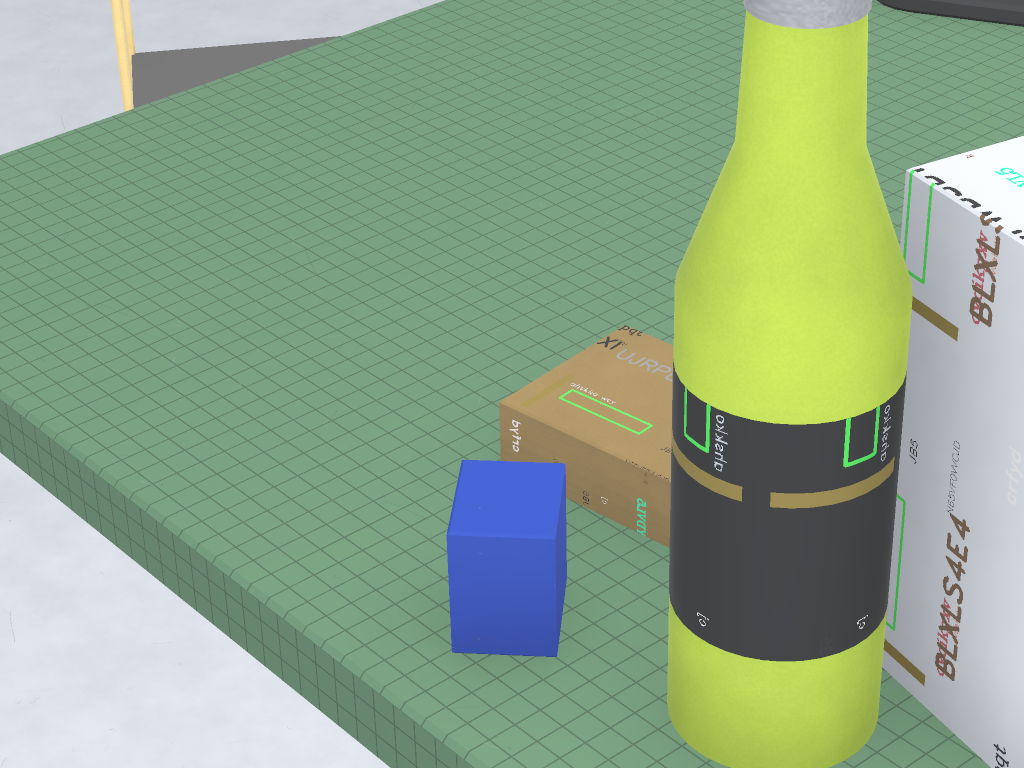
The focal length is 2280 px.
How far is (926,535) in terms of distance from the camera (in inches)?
24.50

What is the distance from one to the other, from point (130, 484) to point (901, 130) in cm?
38.7

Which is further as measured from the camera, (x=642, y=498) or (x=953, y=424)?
(x=642, y=498)

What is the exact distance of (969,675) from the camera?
62.2 centimetres

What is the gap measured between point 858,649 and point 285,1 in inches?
102.12

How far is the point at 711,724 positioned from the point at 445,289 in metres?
0.28

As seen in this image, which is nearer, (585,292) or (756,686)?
(756,686)

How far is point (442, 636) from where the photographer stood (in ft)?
2.23

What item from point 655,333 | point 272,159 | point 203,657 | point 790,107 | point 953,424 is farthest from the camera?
point 203,657

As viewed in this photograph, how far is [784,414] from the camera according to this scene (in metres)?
0.56

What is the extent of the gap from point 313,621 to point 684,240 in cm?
26.8

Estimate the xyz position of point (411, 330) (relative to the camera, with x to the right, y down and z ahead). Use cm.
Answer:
(-3.7, -2.0, 83.3)

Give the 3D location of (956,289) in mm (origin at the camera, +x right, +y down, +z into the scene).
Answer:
(113, -24, 578)

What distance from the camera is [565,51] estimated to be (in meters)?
1.04

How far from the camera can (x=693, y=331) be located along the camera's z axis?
568 millimetres

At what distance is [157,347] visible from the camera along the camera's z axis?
82.7cm

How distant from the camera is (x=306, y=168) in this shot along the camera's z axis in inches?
37.28
